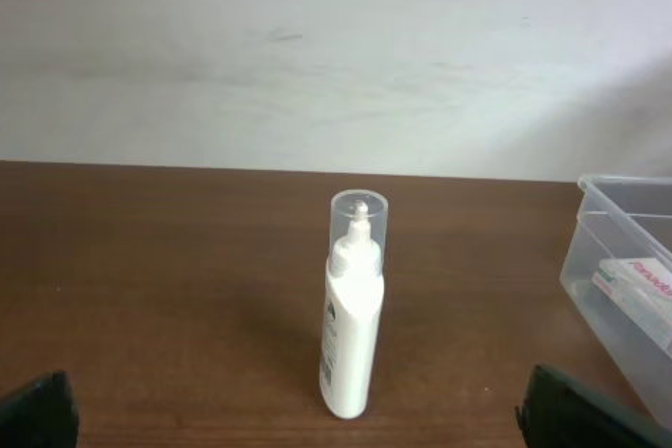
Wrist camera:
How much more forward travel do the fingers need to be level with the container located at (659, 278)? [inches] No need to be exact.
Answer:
7 in
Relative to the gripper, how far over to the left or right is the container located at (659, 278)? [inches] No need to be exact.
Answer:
9 in to the right
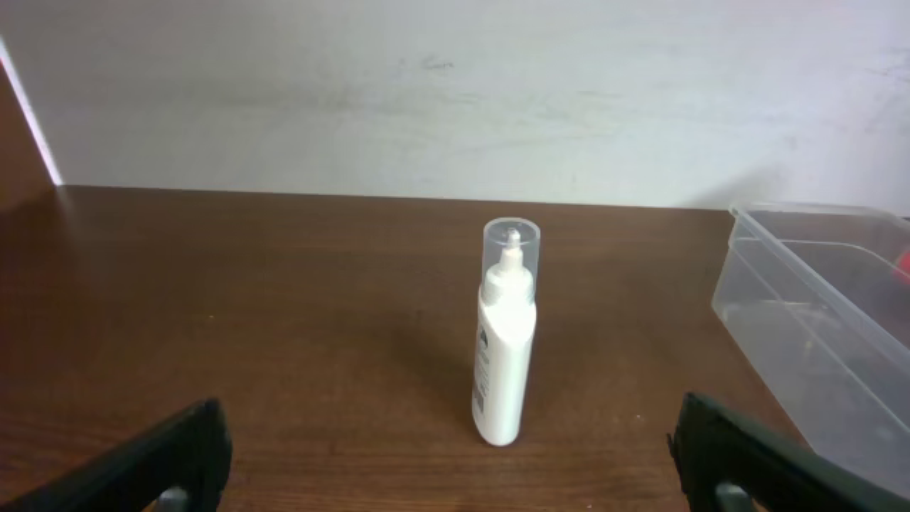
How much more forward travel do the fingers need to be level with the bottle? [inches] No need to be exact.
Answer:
5 in
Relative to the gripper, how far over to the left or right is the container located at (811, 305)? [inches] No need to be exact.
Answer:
9 in to the right
